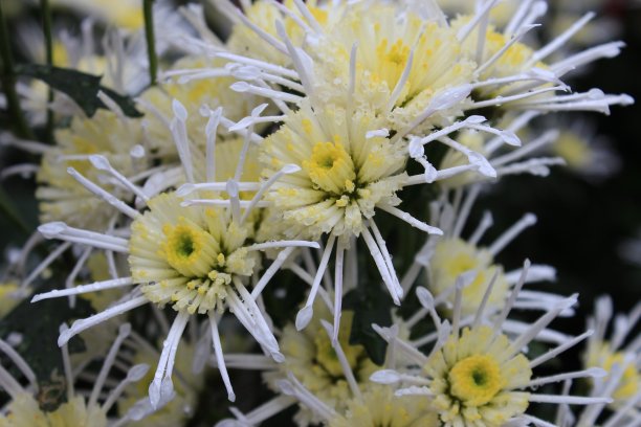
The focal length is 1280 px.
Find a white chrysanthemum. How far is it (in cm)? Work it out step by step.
Position in the image: (182, 253)
Endpoints: (172, 396), (178, 103)
Size in pixels = √((178 − 172)² + (396 − 103)²) = 293 px
Physical size ≈ 8.0 cm
Distance = focal length × physical size / size in pixels = 1280 × 8.0 / 293 = 34.9 cm
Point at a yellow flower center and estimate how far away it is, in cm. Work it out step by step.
Position in the image: (190, 249)
Endpoints: (162, 229), (222, 266)
Size in pixels = √((222 − 162)² + (266 − 229)²) = 70 px
Physical size ≈ 1.9 cm
Distance = focal length × physical size / size in pixels = 1280 × 1.9 / 70 = 34.7 cm
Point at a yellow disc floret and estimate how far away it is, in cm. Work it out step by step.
Position in the image: (332, 170)
Endpoints: (267, 195), (405, 148)
Size in pixels = √((405 − 267)² + (195 − 148)²) = 146 px
Physical size ≈ 3.9 cm
Distance = focal length × physical size / size in pixels = 1280 × 3.9 / 146 = 34.2 cm
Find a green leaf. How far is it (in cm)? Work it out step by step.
Position in the image: (78, 87)
Endpoints: (19, 65), (141, 113)
Size in pixels = √((141 − 19)² + (113 − 65)²) = 131 px
Physical size ≈ 4.1 cm
Distance = focal length × physical size / size in pixels = 1280 × 4.1 / 131 = 40.1 cm
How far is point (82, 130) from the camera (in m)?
0.407
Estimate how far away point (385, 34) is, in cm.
36.2
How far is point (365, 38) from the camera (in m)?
0.359
